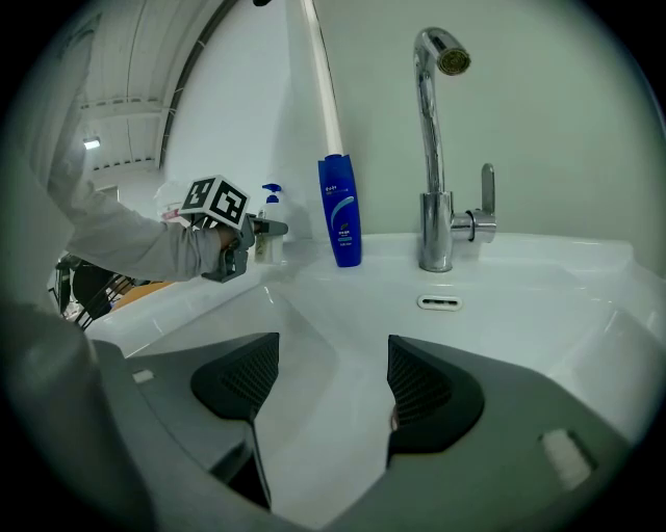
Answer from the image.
Give me the range from the camera to the spot at pixel (209, 178). (in cm) A rough figure will do. Answer: 17
Measure how far the spot at pixel (242, 227) and the spot at pixel (209, 178) are from each other. (in cm) A rough figure will do. Answer: 9
Of the spot at pixel (203, 237) and the spot at pixel (322, 248), which sits deeper in the scene? Answer: spot at pixel (322, 248)
Determine whether the spot at pixel (468, 250) or the spot at pixel (270, 312) is closer to the camera. Answer: spot at pixel (468, 250)
